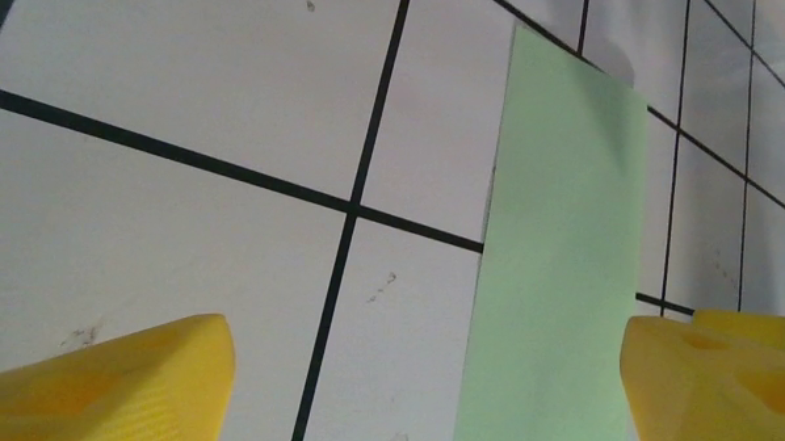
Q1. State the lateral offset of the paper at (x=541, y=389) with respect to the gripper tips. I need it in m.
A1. About 0.049 metres to the right.

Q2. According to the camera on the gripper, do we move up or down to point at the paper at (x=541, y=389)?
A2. That's a move down.

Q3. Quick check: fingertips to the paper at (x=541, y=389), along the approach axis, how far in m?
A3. It's 0.079 metres.

